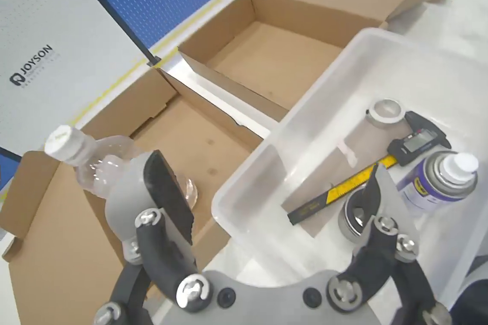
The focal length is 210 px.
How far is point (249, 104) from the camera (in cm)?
37.4
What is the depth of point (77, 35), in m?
1.556
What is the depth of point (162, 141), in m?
0.382
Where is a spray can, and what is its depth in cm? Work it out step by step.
Pixel: (445, 177)
Edge pixels: (429, 155), (449, 203)
Apparent size = sqrt((449 - 429)^2 + (203 - 155)^2) = 52 px
Actual size ≈ 4.3 cm
Distance from the camera = focal length * actual size / apparent size = 210 * 4.3 / 52 = 17.4 cm
